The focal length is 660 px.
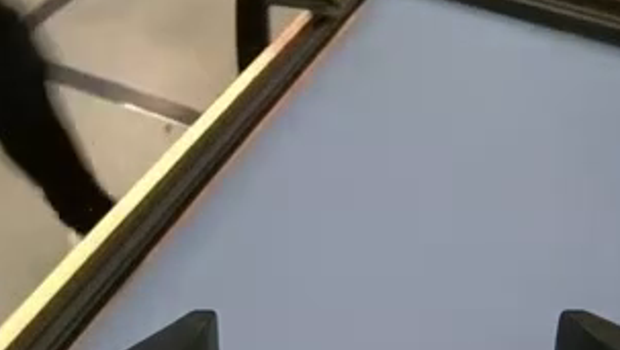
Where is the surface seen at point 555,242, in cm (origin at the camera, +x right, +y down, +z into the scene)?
(16.9, 4.7, 44.7)

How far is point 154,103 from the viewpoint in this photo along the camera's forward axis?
1.687 meters

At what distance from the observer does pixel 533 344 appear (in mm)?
393

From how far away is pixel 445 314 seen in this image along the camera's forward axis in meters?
0.410

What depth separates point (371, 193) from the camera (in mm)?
476

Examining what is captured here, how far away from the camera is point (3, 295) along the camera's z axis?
1278 mm

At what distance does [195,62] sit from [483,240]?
1476mm

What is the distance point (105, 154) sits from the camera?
5.120 ft

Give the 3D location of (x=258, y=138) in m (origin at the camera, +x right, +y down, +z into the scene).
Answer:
(-0.038, -0.027, 0.510)

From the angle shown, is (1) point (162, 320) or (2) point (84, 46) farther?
(2) point (84, 46)

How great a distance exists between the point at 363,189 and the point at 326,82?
0.396ft

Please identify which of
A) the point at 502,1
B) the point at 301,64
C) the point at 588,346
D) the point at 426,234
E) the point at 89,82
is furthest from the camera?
the point at 89,82

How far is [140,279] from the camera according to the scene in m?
0.421

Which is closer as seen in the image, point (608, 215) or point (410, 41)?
point (608, 215)

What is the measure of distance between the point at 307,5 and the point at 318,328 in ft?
0.989

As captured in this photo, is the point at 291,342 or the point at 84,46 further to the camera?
the point at 84,46

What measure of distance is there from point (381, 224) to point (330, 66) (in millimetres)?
175

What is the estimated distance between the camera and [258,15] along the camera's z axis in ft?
1.983

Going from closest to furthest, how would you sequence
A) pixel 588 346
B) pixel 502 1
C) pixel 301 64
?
pixel 588 346 → pixel 301 64 → pixel 502 1

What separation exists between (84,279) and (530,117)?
1.176 ft

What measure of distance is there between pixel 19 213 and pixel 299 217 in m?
1.153

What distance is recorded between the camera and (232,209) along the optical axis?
46.3cm

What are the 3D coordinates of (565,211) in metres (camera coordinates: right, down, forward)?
(0.183, 0.027, 0.467)
